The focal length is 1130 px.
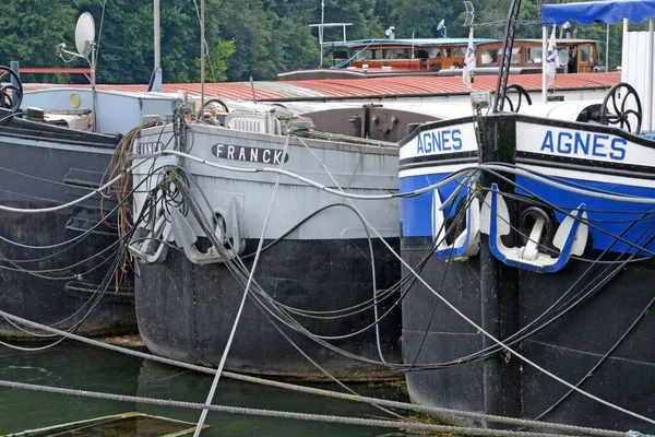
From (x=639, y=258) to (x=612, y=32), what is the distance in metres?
52.3

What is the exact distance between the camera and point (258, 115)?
11.7 meters

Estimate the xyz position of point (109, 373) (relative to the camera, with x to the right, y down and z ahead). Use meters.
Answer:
(-2.37, 1.68, 12.30)

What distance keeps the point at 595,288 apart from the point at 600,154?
97 cm

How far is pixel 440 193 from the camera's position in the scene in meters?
9.27

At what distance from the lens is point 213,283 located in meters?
11.8

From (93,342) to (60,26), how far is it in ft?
135

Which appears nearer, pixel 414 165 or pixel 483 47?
pixel 414 165

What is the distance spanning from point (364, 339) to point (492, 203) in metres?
3.46

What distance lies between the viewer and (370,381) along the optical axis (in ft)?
38.5

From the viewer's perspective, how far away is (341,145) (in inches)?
444

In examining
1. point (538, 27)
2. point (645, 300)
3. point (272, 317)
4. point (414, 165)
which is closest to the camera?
point (645, 300)

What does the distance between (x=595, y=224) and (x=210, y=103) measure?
6.64m

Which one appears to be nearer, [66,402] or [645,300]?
[645,300]

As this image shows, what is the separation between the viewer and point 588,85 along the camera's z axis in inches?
824

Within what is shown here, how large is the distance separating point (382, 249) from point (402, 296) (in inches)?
59.3

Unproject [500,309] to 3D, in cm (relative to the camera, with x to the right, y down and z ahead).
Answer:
(133, 70, 866)

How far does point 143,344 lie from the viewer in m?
13.9

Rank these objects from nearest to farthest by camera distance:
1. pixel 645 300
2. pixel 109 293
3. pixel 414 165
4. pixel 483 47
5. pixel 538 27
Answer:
pixel 645 300
pixel 414 165
pixel 109 293
pixel 483 47
pixel 538 27

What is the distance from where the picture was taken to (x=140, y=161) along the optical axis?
12289 millimetres

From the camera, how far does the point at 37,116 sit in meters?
13.9

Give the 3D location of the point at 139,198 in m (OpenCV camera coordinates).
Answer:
(-2.10, -0.23, 12.61)

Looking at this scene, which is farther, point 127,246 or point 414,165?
point 127,246
